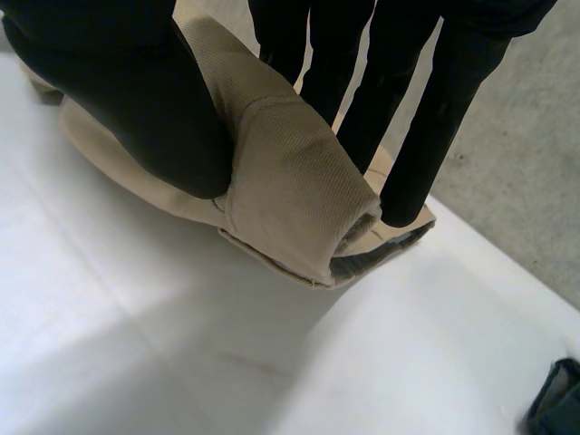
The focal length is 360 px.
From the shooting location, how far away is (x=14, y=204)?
0.621ft

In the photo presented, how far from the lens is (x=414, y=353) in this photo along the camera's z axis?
0.843 ft

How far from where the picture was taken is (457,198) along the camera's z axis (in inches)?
23.21

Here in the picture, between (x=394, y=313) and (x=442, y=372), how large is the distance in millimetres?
52

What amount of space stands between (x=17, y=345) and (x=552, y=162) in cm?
62.5

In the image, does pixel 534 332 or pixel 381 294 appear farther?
pixel 534 332

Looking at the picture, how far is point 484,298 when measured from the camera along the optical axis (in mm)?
384

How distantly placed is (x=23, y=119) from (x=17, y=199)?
0.08 meters

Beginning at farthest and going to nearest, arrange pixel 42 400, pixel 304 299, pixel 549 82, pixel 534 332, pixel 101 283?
pixel 549 82, pixel 534 332, pixel 304 299, pixel 101 283, pixel 42 400

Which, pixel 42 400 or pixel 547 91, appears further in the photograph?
pixel 547 91

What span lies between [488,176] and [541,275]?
0.17 m

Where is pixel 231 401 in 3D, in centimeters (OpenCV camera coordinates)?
(-2.6, 8.9, 16.8)

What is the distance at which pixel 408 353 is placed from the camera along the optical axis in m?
0.25

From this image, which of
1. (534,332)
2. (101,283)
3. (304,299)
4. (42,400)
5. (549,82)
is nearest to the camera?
(42,400)

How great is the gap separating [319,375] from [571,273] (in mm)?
517

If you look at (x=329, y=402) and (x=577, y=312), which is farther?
(x=577, y=312)

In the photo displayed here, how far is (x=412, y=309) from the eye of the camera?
0.979 feet

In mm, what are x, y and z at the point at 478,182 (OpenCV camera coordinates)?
(307, -51, 567)

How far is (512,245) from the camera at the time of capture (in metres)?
0.56

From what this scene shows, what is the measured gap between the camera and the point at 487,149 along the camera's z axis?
1.806 ft

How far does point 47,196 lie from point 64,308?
0.251 feet

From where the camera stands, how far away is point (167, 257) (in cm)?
21.3

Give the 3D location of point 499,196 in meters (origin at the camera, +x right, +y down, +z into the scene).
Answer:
(0.333, -0.029, 0.554)
